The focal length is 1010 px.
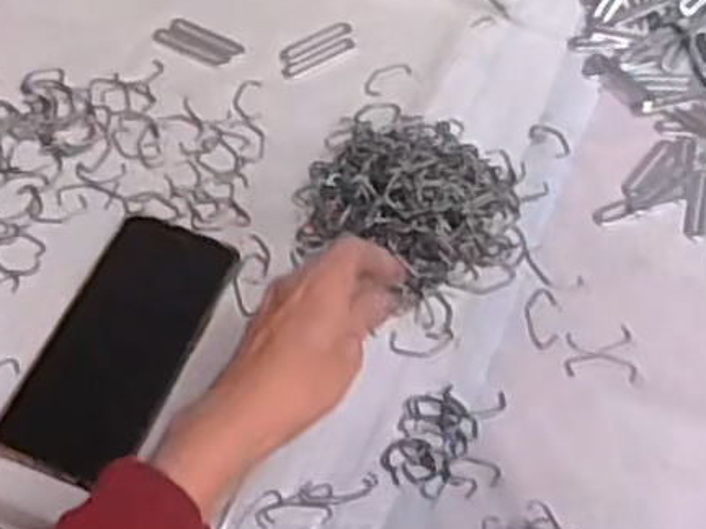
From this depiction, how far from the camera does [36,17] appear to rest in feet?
2.363

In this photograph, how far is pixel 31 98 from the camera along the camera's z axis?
68.0cm

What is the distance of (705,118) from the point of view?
712 mm

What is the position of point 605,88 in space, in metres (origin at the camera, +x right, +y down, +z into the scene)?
(0.179, -0.125, 0.721)

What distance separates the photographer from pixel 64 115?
67.5 cm

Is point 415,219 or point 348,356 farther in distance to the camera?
point 415,219

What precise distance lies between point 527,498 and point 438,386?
8.1 centimetres

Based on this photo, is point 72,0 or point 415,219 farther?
point 72,0

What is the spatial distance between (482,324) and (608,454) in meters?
0.105

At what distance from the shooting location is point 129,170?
0.656 metres

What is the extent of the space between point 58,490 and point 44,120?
259 millimetres

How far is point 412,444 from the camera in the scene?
1.865 feet

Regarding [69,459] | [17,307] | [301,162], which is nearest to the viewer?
[69,459]

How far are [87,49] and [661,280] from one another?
417mm

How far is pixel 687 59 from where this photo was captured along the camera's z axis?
2.405 feet

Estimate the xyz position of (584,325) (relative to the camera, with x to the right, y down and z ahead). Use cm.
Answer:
(14.2, 3.8, 62.1)

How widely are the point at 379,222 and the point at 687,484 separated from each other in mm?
233

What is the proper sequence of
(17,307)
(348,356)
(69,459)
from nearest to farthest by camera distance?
(348,356), (69,459), (17,307)

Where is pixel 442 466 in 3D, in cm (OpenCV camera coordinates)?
(5.0, 11.3, 56.4)

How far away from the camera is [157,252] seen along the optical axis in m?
0.605

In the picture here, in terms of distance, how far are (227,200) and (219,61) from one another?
119 millimetres

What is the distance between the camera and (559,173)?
66.7cm

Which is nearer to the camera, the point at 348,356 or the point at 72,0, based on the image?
the point at 348,356
